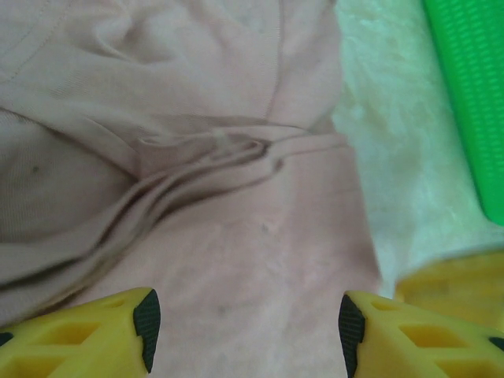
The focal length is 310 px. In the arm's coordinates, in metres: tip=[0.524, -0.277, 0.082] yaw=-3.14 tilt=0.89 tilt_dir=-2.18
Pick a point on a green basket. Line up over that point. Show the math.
Green basket: at (466, 27)
Spot straight below the gripper: (172, 290)
Gap right in the image ~ 0.276 m
Gap up in the image ~ 0.249 m
Image right, in the arm's axes = (cos(yaw), sin(yaw)) = (cos(-3.14), sin(-3.14)) = (-1.000, -0.002)
Image up, in the arm's axes = (-sin(yaw), cos(yaw)) = (0.002, -1.000)
Move = gap right * image right + gap up * image up = 0.276 * (-1.000, -0.002) + 0.249 * (0.002, -1.000) = (-0.276, -0.250) m
Target = tip + move = (0.524, -0.277) + (-0.276, -0.250) = (0.248, -0.527) m
Length of the move = sqrt((-0.276)**2 + (-0.250)**2) = 0.372 m
Already lined up (within 0.02 m)? 0.372 >= 0.02, so no
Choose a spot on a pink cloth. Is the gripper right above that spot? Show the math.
Pink cloth: at (176, 161)
Spot straight below the gripper: (172, 290)
Gap right in the image ~ -0.008 m
Gap up in the image ~ 0.058 m
Image right, in the arm's axes = (cos(yaw), sin(yaw)) = (cos(-3.14), sin(-3.14)) = (-1.000, -0.002)
Image up, in the arm's axes = (-sin(yaw), cos(yaw)) = (0.002, -1.000)
Move = gap right * image right + gap up * image up = -0.008 * (-1.000, -0.002) + 0.058 * (0.002, -1.000) = (0.008, -0.058) m
Target = tip + move = (0.524, -0.277) + (0.008, -0.058) = (0.532, -0.335) m
Length of the move = sqrt(0.008**2 + (-0.058)**2) = 0.059 m
Lined up (within 0.02 m)? 0.059 >= 0.02, so no
